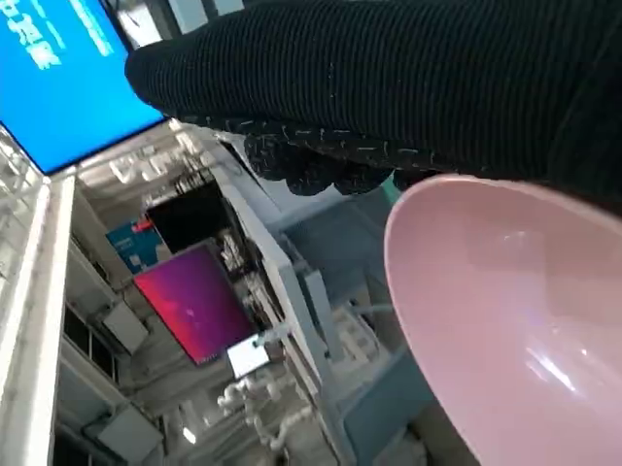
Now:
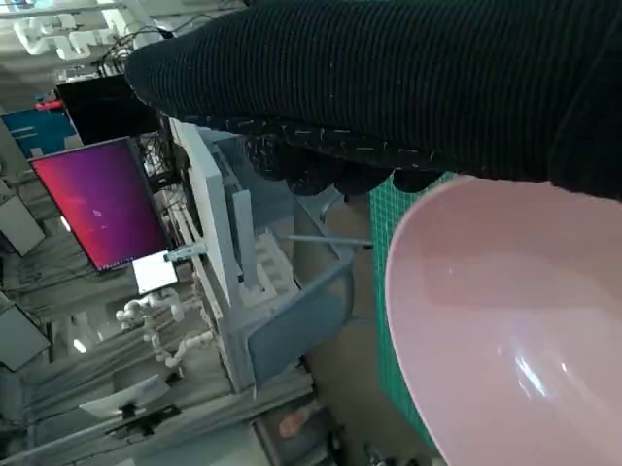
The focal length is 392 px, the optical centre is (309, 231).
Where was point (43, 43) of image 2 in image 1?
[131, 171]
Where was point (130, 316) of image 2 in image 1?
[231, 402]
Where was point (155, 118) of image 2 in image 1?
[227, 218]
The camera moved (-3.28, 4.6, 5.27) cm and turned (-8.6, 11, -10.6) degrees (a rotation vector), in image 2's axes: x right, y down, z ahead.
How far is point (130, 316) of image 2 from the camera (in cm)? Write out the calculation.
Same point in image 1: (231, 402)
Lens distortion: small
Corrected for the turn = (231, 402) rotated by (8.6, -11, 10.6) degrees = (129, 320)
Shift in y = 320 - 316 = 4 px, too small to triangulate
Estimated depth ≈ 338.4 cm
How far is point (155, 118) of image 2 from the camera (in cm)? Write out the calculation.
Same point in image 1: (227, 218)
Lens distortion: small
Corrected for the turn = (227, 218) rotated by (8.6, -11, 10.6) degrees = (152, 132)
Shift in y = 132 - 118 = 14 px
Pixels from centre = 132 - 231 = -99 px
Depth = (focal length × move down - pixels from centre × move ahead) / shift = (392 × 4.6 - (-99) × 5.27) / 14 = (1803.2 - (-521.73)) / 14 = 2324.93 / 14 = 166.1 cm
